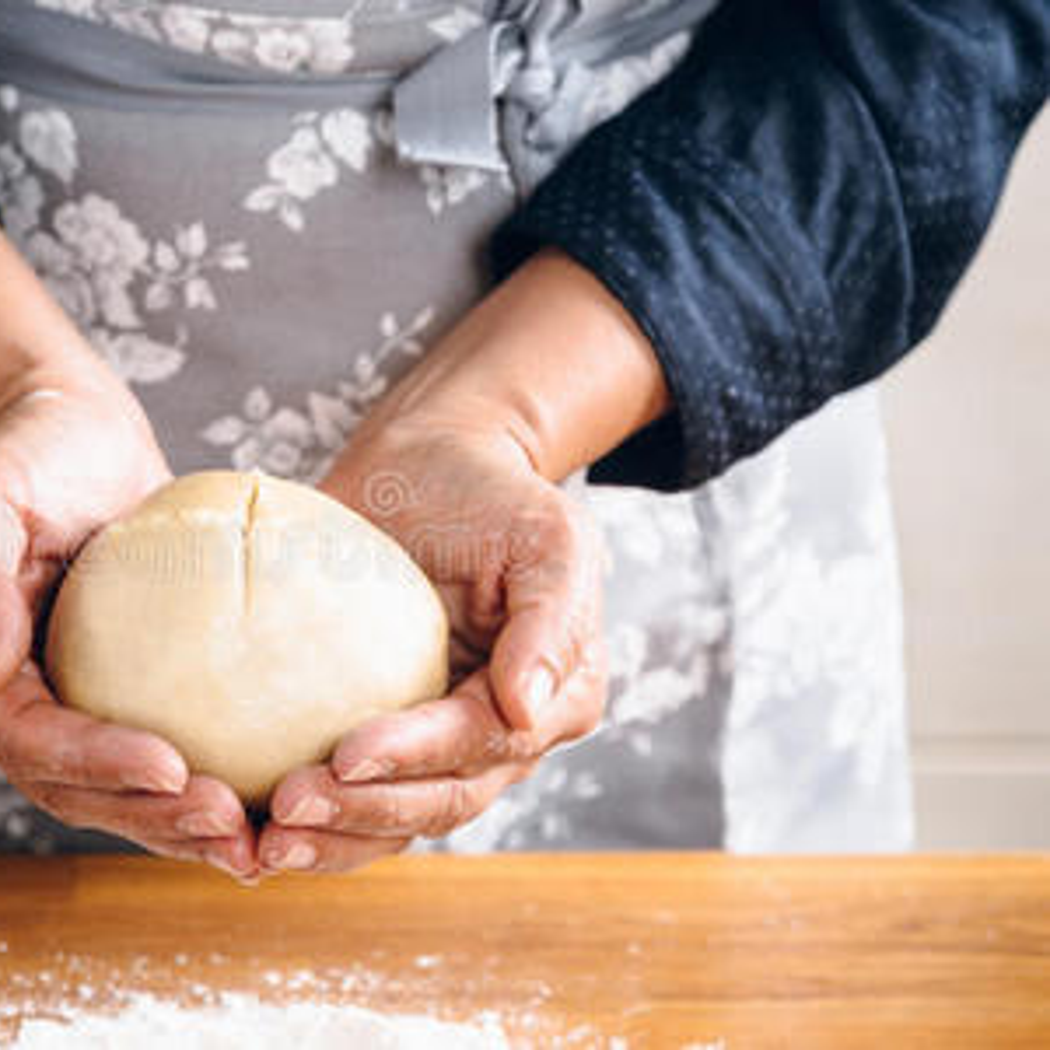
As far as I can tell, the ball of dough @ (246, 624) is 74.6 centimetres from the camera.
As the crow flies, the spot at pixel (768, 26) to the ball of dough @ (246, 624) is 30.9 centimetres.
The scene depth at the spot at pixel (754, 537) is 94.0 centimetres.
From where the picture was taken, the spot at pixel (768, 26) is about 89.4 centimetres away.
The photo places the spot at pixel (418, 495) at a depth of 78.8 centimetres.
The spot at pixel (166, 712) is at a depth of 74.5 centimetres.
